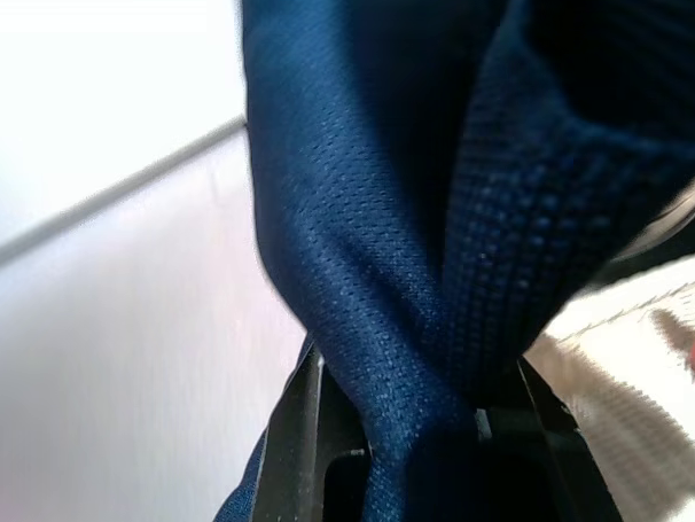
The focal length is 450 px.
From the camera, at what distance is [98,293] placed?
130.0 centimetres

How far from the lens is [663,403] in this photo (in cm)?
28.7

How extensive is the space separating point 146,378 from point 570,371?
36.22 inches

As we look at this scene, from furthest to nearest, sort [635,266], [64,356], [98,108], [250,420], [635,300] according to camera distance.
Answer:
[98,108] > [64,356] > [250,420] > [635,266] > [635,300]

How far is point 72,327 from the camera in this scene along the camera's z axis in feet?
3.984

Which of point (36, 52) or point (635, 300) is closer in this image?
point (635, 300)

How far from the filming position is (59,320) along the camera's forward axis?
126.9 centimetres

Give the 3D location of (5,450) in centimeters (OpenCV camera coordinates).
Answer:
(-74.8, 41.4, 97.0)

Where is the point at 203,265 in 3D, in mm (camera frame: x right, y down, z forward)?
(-384, 13, 1203)

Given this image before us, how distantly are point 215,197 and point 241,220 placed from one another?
0.704 feet

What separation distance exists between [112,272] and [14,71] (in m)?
0.723

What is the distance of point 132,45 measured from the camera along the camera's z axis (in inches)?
58.42

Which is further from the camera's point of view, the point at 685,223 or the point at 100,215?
the point at 100,215

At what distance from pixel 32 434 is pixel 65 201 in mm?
1061

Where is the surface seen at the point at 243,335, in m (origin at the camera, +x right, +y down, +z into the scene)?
(-0.222, 0.160, 0.964)

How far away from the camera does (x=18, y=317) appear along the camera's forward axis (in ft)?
4.458

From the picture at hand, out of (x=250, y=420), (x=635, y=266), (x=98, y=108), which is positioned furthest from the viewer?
(x=98, y=108)

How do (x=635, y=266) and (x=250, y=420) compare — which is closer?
(x=635, y=266)

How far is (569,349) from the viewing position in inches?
11.14

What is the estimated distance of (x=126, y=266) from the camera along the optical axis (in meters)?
1.343

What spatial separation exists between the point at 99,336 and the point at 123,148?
84.7 cm

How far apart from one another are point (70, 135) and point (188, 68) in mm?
484

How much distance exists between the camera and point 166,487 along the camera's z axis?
76.6 cm
